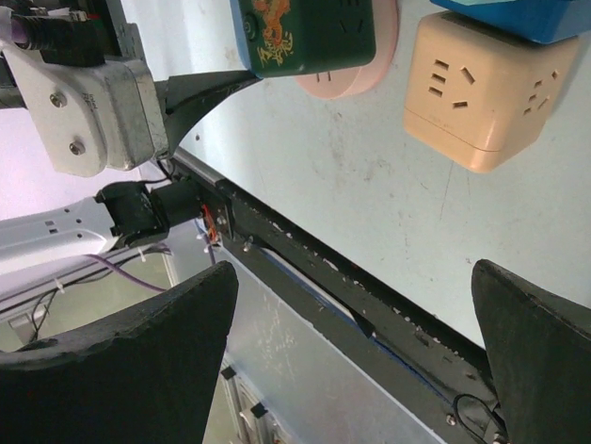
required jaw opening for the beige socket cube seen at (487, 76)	7.1 cm.
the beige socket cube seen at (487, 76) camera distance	16.5 cm.
